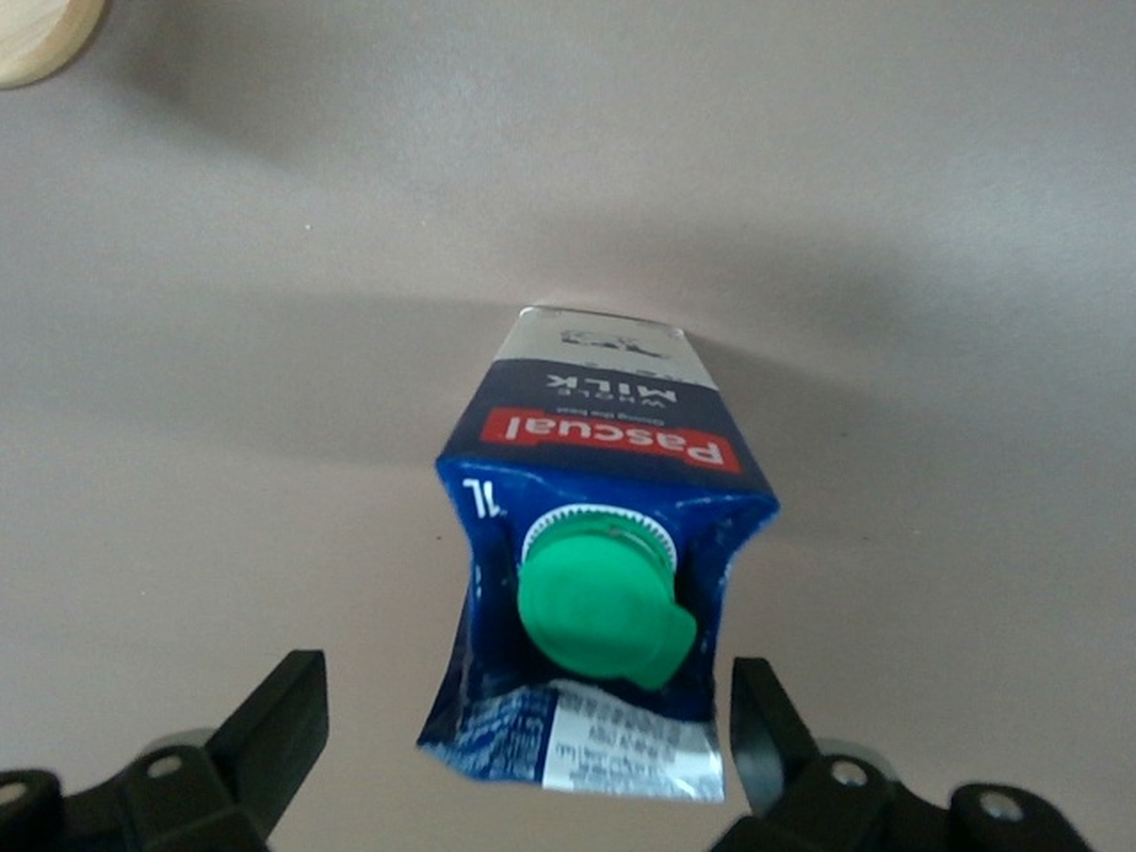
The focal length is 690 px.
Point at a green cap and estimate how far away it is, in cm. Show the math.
Location: (597, 604)
Edge pixels: (592, 677), (626, 510)
Size in the image = sqrt((626 - 592)^2 + (677 - 510)^2) = 170 px
True size: about 3.4 cm
Distance from the camera = focal length * true size / size in the image = 690 * 3.4 / 170 = 13.8 cm
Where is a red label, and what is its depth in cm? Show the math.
Location: (522, 426)
Edge pixels: (484, 422), (734, 453)
Size in the image = sqrt((734 - 484)^2 + (453 - 422)^2) = 252 px
True size: about 6.0 cm
Distance from the camera = focal length * true size / size in the image = 690 * 6.0 / 252 = 16.4 cm
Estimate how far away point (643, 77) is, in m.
0.282
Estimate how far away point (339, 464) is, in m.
0.342
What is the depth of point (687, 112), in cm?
28.6
